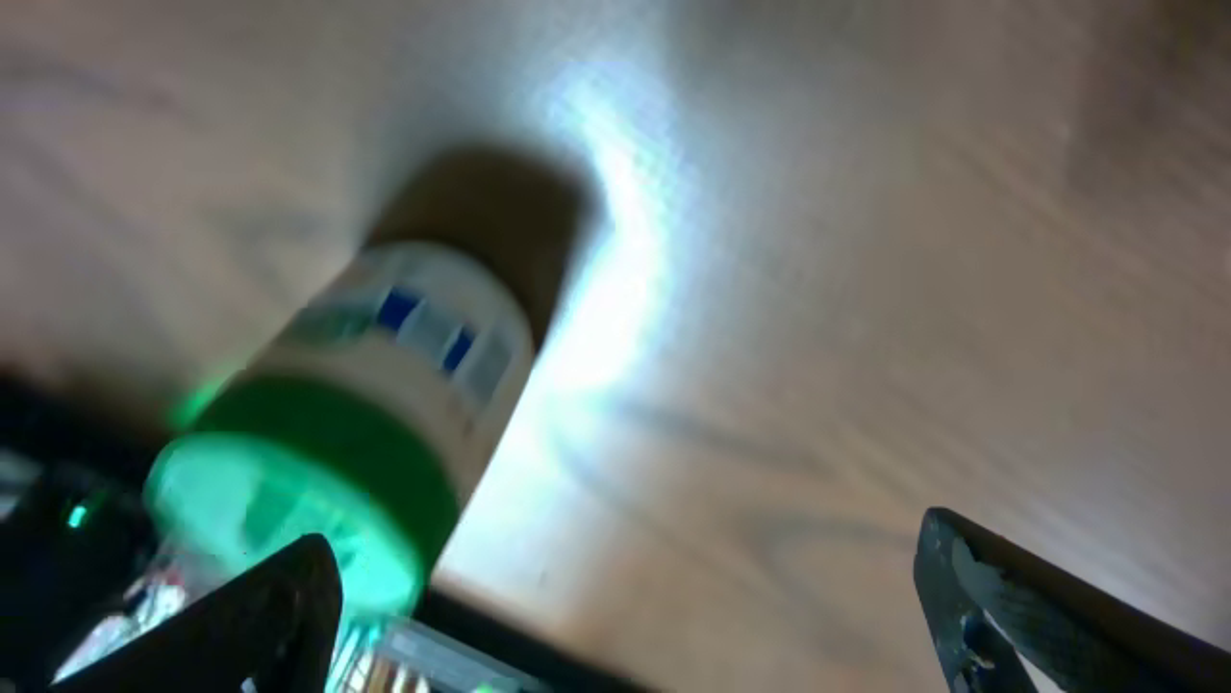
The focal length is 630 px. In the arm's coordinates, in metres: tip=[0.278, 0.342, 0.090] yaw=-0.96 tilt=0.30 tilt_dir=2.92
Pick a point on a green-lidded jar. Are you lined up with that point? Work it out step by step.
Green-lidded jar: at (335, 445)
Where the gripper would land: (690, 269)
Error right in the picture: about -0.063 m
Error up in the picture: about -0.010 m
Picture right, in the arm's axes = (cos(yaw), sin(yaw)) = (cos(-0.96), sin(-0.96)) = (0.574, -0.819)
Picture up, in the arm's axes = (-sin(yaw), cos(yaw)) = (0.819, 0.574)
Move = error right * picture right + error up * picture up = -0.063 * (0.574, -0.819) + (-0.010) * (0.819, 0.574) = (-0.044, 0.046) m
Goal = tip + move = (0.278, 0.342) + (-0.044, 0.046) = (0.234, 0.388) m
Distance to move = sqrt((-0.044)^2 + 0.046^2) = 0.064 m
Lined up (within 0.02 m)? 0.064 >= 0.02, so no
